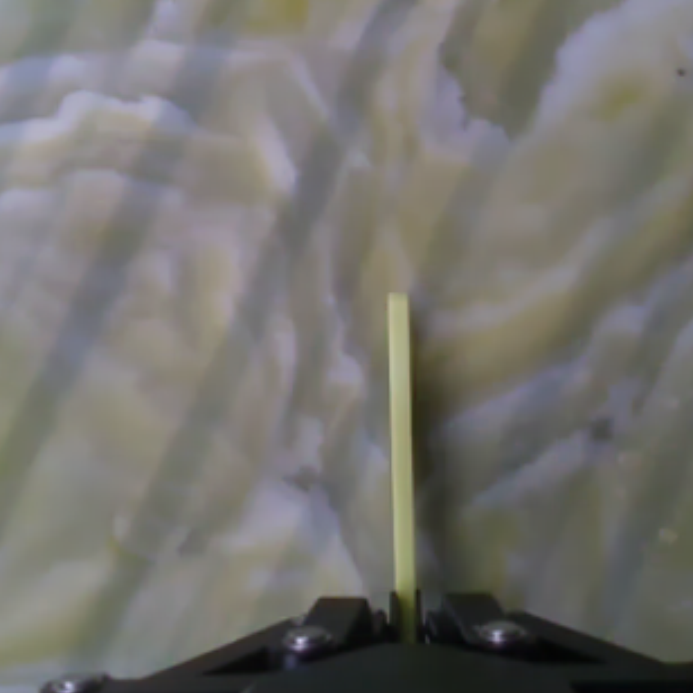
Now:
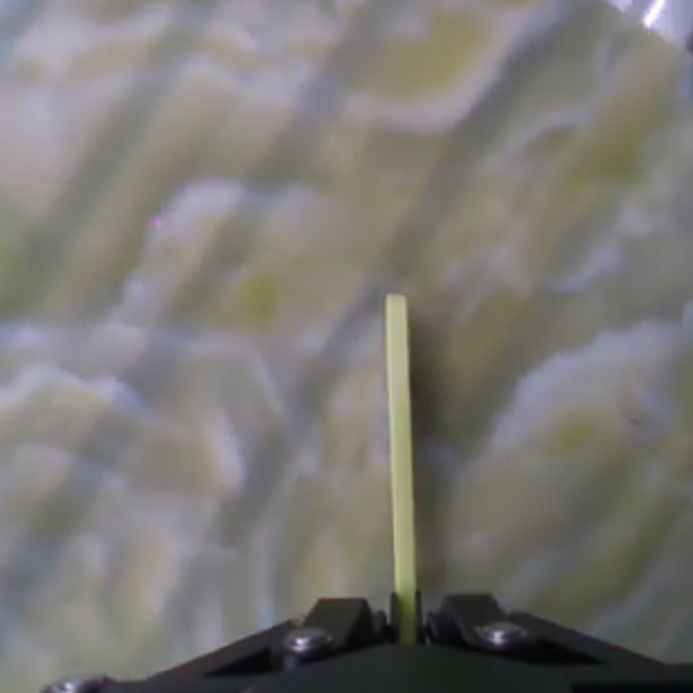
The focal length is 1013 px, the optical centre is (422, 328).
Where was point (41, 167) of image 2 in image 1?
out of view
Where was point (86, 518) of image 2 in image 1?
[151, 238]
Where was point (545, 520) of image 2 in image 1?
[604, 186]
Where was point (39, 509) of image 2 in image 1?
[104, 235]
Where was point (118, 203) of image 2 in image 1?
out of view
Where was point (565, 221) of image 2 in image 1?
out of view
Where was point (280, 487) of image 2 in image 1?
[336, 185]
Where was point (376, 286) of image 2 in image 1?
out of view
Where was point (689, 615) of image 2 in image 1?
out of view
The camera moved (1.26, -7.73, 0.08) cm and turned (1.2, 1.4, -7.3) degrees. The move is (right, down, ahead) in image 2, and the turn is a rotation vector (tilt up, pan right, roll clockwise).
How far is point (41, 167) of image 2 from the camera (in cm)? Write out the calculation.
Match in image 1: out of view, so can't triangulate
Depth by eye ≈ 26.5 cm
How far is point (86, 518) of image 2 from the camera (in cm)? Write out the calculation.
Match in image 1: (151, 238)
Lens distortion: small
With the camera's turn undone = (151, 238) rotated by (-1.2, -1.4, 7.3) degrees = (137, 223)
Parallax in y = 223 − 518 = -295 px
Pixels from centre = 223 − 328 = -105 px
Depth = (focal length × move down − pixels from centre × move ahead) / parallax = (1013 × (-7.73) − (-105) × 0.08) / (-295) = (-7830.49 − (-8.4)) / (-295) = -7822.09 / (-295) = 26.5 cm
